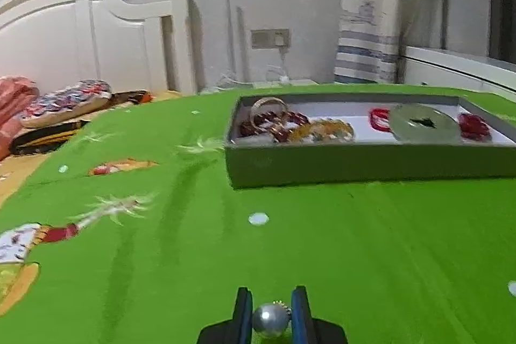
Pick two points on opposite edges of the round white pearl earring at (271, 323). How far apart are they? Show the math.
Actual size: about 1.3 cm
Edges: (270, 336), (273, 302)
Size in the image = sqrt((273 - 270)^2 + (336 - 302)^2) = 34 px
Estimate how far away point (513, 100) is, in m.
0.522
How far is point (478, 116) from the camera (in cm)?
33.4
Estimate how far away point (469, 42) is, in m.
0.943
